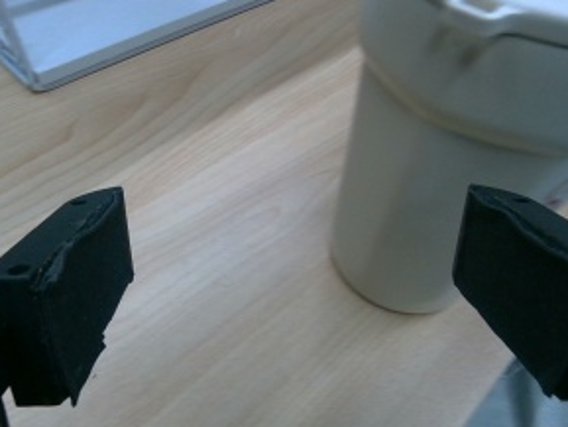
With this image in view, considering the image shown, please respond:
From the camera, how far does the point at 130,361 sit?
17.2 cm

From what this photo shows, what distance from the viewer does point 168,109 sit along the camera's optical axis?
27.5cm

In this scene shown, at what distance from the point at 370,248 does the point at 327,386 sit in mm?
59

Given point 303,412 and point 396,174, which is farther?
point 303,412

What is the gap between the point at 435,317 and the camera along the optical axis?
19.8 centimetres

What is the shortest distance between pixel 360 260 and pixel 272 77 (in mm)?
174

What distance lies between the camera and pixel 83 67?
0.932 feet

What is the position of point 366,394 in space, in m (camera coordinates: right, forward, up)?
(0.033, 0.173, -0.074)

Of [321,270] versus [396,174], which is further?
[321,270]

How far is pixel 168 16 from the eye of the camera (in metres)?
0.319

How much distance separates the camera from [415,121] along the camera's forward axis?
12.6 centimetres

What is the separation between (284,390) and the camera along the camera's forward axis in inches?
6.73

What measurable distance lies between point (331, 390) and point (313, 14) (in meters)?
0.313

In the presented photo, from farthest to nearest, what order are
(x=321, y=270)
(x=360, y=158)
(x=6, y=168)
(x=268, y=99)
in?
(x=268, y=99)
(x=6, y=168)
(x=321, y=270)
(x=360, y=158)

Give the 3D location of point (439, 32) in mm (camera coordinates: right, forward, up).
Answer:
(36, 102, 42)

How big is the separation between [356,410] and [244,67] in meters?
0.240

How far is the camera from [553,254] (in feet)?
0.237

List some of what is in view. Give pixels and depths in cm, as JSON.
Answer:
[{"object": "rack", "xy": [93, 24], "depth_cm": 30.4}, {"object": "lidded cup", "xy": [478, 154], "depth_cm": 12.3}]
